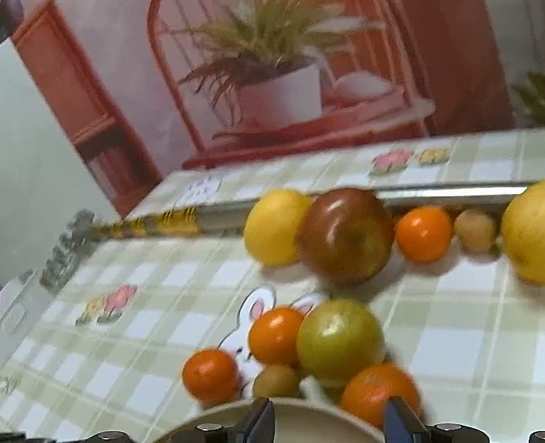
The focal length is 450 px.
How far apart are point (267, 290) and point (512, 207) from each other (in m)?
0.186

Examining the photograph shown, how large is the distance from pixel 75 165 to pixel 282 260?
1234mm

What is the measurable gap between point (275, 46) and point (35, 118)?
0.982 meters

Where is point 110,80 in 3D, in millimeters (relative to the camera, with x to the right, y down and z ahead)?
(-308, -275, 794)

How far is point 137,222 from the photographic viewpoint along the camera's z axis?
0.538 m

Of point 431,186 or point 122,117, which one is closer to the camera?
point 431,186

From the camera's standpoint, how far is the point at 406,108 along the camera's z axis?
628mm

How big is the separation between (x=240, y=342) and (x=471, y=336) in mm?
153

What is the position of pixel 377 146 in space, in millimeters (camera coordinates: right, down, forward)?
(109, -82, 470)

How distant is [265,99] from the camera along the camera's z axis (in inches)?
27.96

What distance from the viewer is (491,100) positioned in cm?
56.3

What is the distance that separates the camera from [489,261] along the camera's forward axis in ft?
0.844

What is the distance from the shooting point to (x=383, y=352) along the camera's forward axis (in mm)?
218

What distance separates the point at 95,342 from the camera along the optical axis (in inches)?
15.45

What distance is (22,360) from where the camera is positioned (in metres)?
0.448

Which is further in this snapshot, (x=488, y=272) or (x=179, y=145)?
(x=179, y=145)

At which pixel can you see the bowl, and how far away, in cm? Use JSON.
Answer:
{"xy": [325, 417], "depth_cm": 18.9}

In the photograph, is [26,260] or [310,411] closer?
[310,411]
